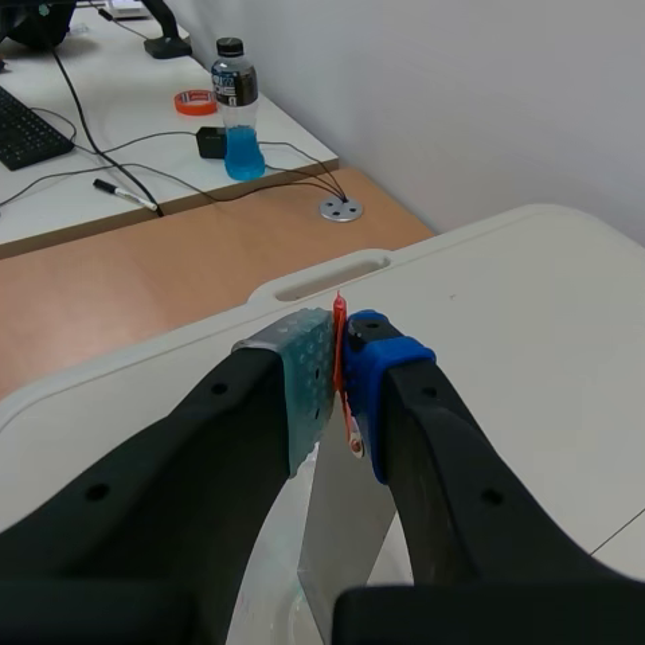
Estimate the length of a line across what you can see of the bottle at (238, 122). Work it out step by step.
Actual size: about 22.4 cm
Edges: (230, 38), (244, 179)
Size in pixels = sqrt((244 - 230)^2 + (179 - 38)^2) = 142 px
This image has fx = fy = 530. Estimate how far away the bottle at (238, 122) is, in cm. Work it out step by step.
Distance = focal length * actual size / size in pixels = 530 * 22.4 / 142 = 83.6 cm
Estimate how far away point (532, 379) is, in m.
0.370
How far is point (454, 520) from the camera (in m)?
0.062
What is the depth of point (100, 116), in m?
1.059
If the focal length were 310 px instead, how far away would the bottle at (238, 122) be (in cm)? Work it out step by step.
Distance = focal length * actual size / size in pixels = 310 * 22.4 / 142 = 48.9 cm
